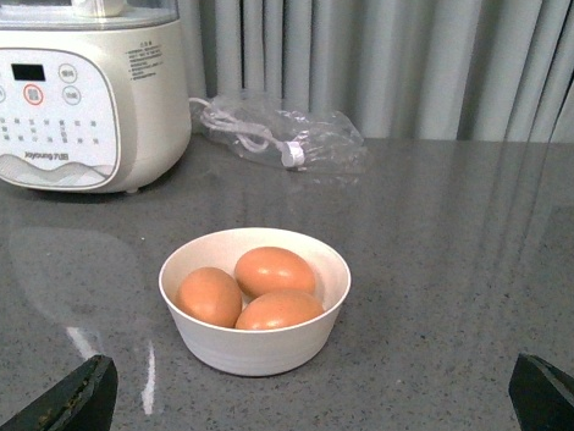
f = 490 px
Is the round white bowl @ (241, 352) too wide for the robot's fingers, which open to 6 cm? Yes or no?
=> Yes.
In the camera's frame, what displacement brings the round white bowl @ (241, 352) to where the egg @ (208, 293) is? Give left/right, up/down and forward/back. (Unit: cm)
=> Left: 2.1 cm, up: 3.1 cm, forward: 2.3 cm.
